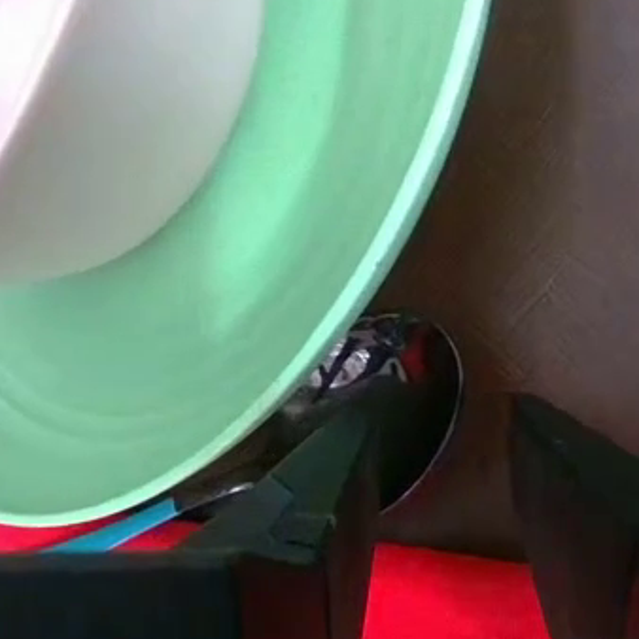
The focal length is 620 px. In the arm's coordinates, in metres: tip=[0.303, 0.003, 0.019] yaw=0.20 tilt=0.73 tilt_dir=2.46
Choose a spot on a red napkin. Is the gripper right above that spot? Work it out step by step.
Red napkin: pixel (452, 602)
Spot straight below the gripper: (492, 419)
Error right in the image ≈ -0.007 m
Error up in the image ≈ -0.036 m
Image right, in the arm's axes = (cos(yaw), sin(yaw)) = (cos(0.20), sin(0.20)) = (0.980, 0.199)
Image up, in the arm's axes = (-sin(yaw), cos(yaw)) = (-0.199, 0.980)
Move = error right × image right + error up × image up = -0.007 × (0.980, 0.199) + (-0.036) × (-0.199, 0.980) = (0.000, -0.037) m
Target = tip + move = (0.303, 0.003) + (0.000, -0.037) = (0.303, -0.034) m
Length of the move = √(0.000² + (-0.037)²) = 0.037 m
Lined up (within 0.02 m)? 0.037 ≥ 0.02, so no
